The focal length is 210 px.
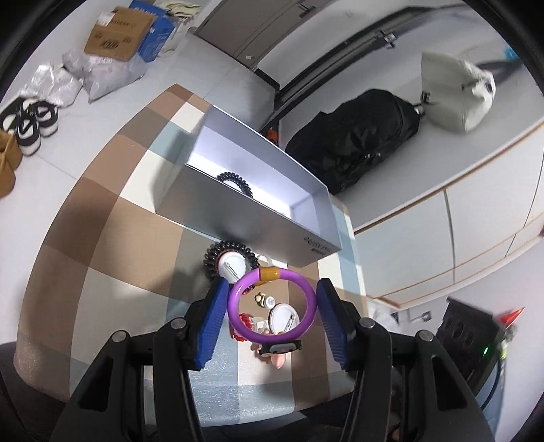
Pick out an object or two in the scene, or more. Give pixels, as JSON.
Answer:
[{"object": "purple bangle", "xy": [272, 308]}, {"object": "black coil band", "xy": [236, 182]}]

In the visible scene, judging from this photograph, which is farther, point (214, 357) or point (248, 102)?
point (248, 102)

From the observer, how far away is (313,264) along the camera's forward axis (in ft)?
0.929

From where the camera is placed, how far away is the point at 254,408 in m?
0.130

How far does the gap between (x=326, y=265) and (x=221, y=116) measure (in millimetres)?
243

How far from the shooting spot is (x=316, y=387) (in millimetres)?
183

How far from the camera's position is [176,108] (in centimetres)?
21.6

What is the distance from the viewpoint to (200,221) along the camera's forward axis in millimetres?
165

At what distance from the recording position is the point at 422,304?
1.419 m

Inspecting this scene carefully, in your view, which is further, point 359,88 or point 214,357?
point 359,88

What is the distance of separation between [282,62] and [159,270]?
2505 millimetres

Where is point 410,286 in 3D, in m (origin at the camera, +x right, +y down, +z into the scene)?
(0.825, 0.323, 1.019)

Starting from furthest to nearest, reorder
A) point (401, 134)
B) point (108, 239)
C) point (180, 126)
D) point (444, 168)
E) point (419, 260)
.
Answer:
point (419, 260), point (401, 134), point (444, 168), point (180, 126), point (108, 239)

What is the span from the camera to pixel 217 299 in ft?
0.313

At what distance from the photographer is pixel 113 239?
0.118 metres

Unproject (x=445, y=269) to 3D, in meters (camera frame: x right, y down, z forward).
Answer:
(0.938, 0.204, 0.829)

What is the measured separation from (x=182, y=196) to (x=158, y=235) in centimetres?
3.9

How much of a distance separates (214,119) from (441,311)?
2.015 metres
